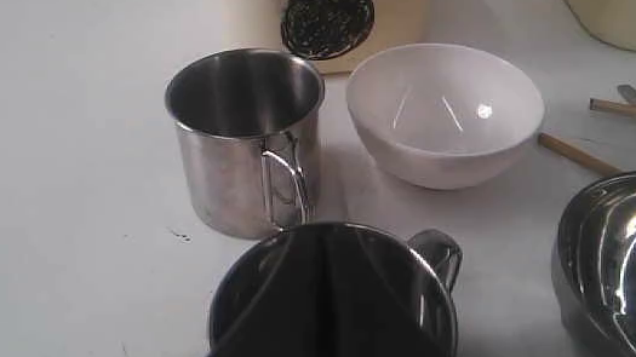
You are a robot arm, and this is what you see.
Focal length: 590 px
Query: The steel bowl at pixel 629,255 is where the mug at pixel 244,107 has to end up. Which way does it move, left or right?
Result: Right
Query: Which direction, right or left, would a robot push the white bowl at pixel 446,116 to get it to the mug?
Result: Left
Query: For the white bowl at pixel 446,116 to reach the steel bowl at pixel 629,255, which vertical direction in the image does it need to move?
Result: Down
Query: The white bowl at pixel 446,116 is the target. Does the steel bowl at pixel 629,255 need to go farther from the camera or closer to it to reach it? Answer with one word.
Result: Farther
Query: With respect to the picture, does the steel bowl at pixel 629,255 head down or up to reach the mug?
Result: Up
